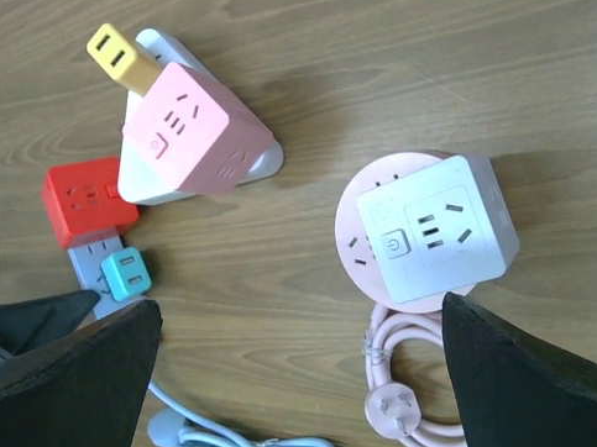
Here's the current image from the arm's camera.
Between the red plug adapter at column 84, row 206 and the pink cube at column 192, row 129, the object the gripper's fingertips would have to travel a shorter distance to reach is the pink cube.
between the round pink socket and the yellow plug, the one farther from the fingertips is the yellow plug.
